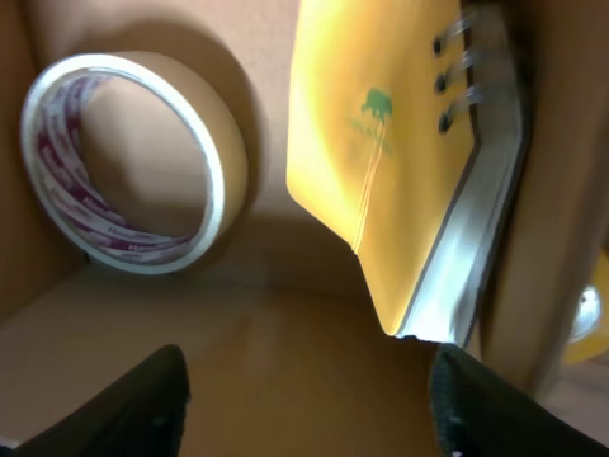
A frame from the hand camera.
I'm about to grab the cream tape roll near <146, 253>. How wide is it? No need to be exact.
92 mm
